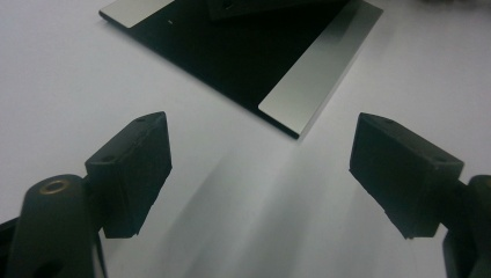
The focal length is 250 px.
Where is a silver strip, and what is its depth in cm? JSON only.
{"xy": [292, 102], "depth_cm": 15.7}
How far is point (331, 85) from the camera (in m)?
0.17
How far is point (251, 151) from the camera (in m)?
0.14
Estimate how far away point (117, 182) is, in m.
0.07
